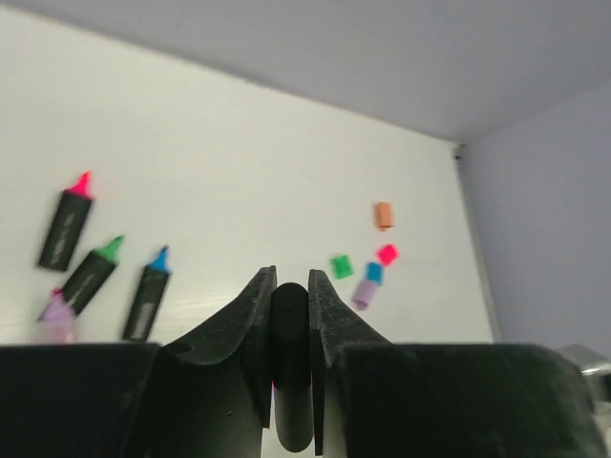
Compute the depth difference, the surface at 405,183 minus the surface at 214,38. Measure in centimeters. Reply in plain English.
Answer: The gap is 23.3 cm.
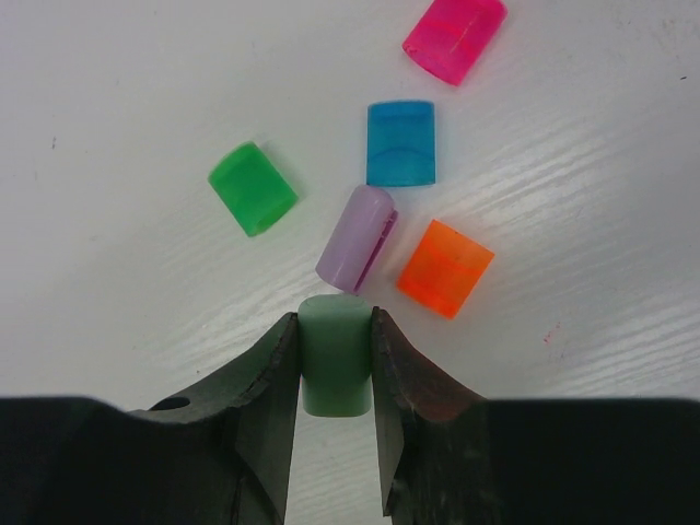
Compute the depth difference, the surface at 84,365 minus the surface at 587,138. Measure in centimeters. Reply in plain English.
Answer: The gap is 4.6 cm.
